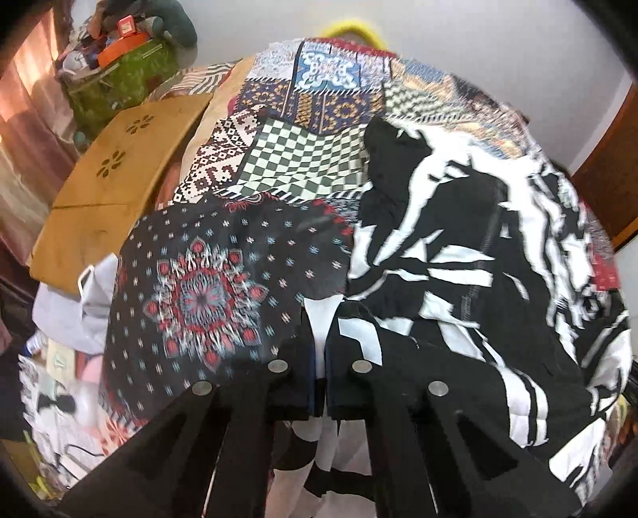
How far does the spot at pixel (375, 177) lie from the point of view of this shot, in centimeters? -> 21.8 centimeters
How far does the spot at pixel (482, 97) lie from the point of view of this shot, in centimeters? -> 44.0 centimeters
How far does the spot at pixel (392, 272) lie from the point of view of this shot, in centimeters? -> 17.6 centimeters
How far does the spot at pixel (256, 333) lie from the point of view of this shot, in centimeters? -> 18.0 centimeters
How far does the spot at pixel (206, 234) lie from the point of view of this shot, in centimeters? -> 19.9 centimeters
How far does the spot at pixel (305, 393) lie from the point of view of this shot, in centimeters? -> 6.6 centimeters
